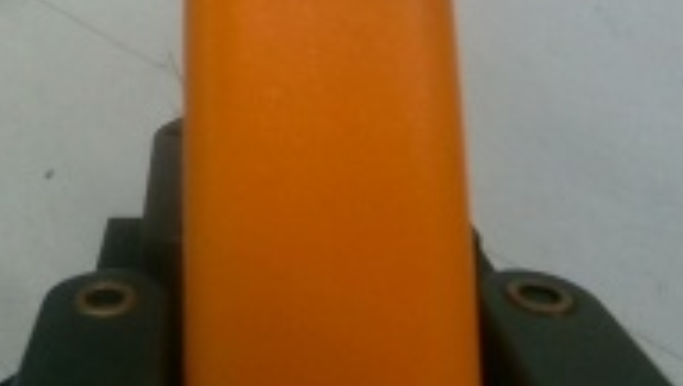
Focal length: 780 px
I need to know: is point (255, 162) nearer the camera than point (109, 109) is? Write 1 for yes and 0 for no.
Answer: 1
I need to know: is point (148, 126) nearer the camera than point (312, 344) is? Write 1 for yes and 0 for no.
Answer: 0
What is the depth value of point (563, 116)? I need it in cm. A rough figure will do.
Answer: 21 centimeters
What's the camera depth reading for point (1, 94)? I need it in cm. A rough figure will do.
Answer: 23 centimeters
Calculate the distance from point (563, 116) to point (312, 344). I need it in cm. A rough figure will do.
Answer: 16 centimeters
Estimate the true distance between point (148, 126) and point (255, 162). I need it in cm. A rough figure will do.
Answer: 16 centimeters
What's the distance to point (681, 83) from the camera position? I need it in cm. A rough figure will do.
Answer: 22 centimeters
